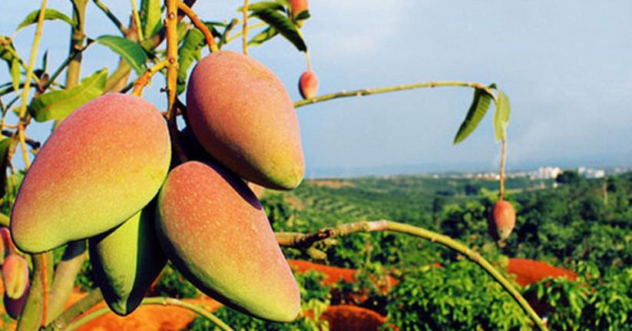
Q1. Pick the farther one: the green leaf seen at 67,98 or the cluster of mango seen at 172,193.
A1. It would be the green leaf.

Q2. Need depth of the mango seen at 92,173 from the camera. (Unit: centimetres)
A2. 53.1 centimetres.

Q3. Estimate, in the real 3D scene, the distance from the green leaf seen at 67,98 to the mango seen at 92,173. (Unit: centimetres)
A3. They're about 33.5 centimetres apart.

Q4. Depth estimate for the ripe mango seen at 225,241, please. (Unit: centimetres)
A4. Its depth is about 54.8 centimetres.

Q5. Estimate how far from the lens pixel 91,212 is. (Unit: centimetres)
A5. 53.4 centimetres.

